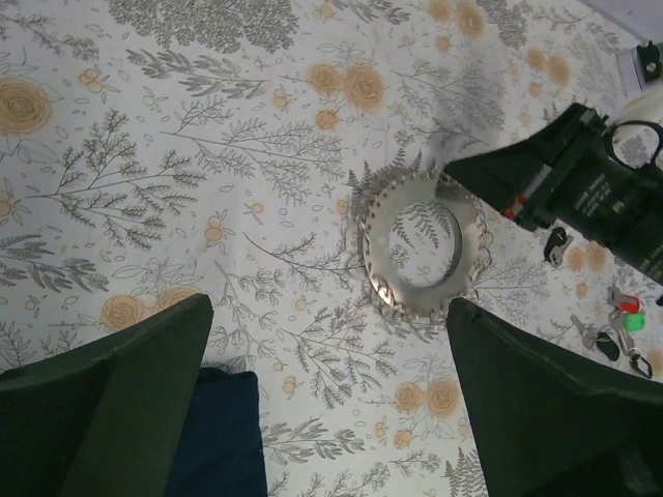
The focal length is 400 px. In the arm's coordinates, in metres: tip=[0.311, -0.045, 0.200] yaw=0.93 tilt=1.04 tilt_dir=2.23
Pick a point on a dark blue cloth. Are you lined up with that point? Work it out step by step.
Dark blue cloth: pixel (220, 463)
Where the gripper would land if lowered straight down: (228, 299)
Error right in the image ≈ -0.008 m
Error up in the image ≈ -0.117 m
Image right, in the arm's axes = (cos(yaw), sin(yaw)) = (cos(0.93), sin(0.93)) = (0.598, 0.802)
Image up, in the arm's axes = (-sin(yaw), cos(yaw)) = (-0.802, 0.598)
Move = error right * image right + error up * image up = -0.008 * (0.598, 0.802) + (-0.117) * (-0.802, 0.598) = (0.089, -0.076) m
Target = tip + move = (0.311, -0.045) + (0.089, -0.076) = (0.400, -0.121) m
Distance to move = sqrt(0.089^2 + (-0.076)^2) = 0.117 m
Lined up (within 0.02 m)? 0.117 >= 0.02, so no
